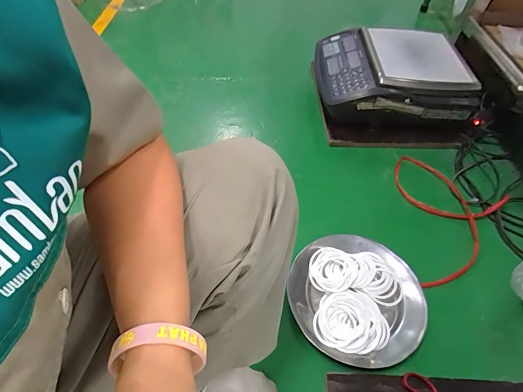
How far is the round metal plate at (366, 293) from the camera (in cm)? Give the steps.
Opposite edges: (288, 303), (427, 303)
Physical size ≈ 24.1 cm
Size in pixels = 427 − 288 = 139 px
Focal length ≈ 340 px
Distance = focal length × physical size ÷ size in pixels = 340 × 24.1 ÷ 139 = 58.9 cm
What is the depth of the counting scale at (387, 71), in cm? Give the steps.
Opposite edges: (315, 72), (467, 65)
Physical size ≈ 40.6 cm
Size in pixels = √((467 − 315)² + (72 − 65)²) = 152 px
Distance = focal length × physical size ÷ size in pixels = 340 × 40.6 ÷ 152 = 90.8 cm
